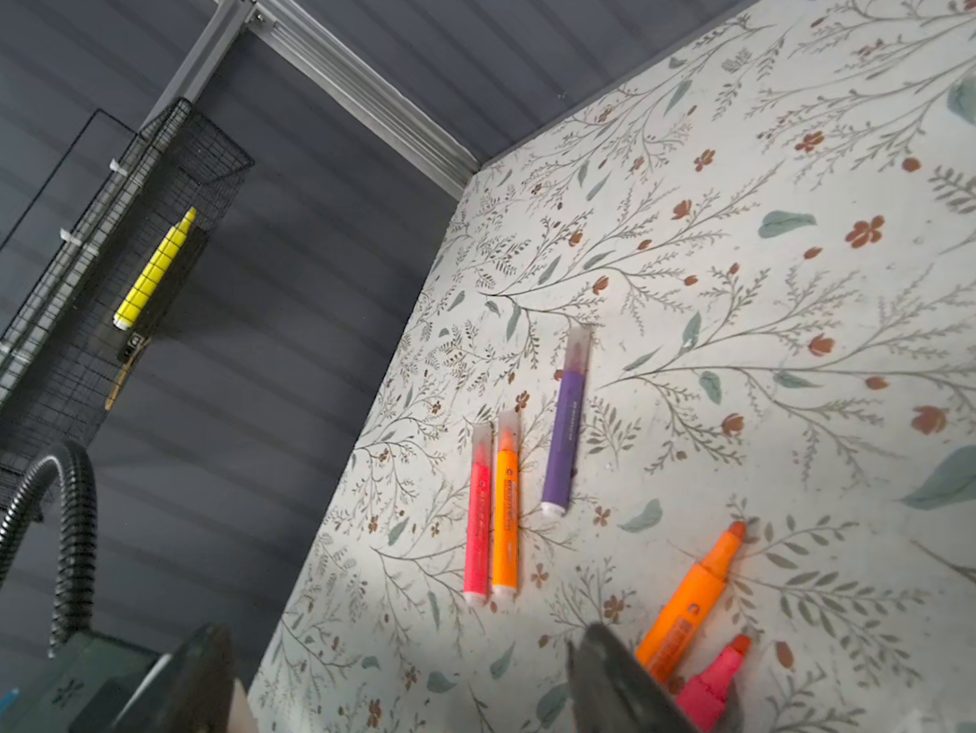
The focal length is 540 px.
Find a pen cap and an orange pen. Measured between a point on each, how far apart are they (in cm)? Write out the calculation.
Pen cap: pixel (579, 334), depth: about 40.1 cm
Orange pen: pixel (504, 482), depth: about 38.7 cm
Offset across the image: about 11.5 cm
Depth offset = 40.1 - 38.7 = 1.4 cm
Straight-line distance = sqrt(offset across the image^2 + depth offset^2) = sqrt(11.5^2 + 1.4^2) = 11.6 cm
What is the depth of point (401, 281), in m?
0.776
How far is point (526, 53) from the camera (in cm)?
61.3
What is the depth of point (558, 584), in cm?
32.2
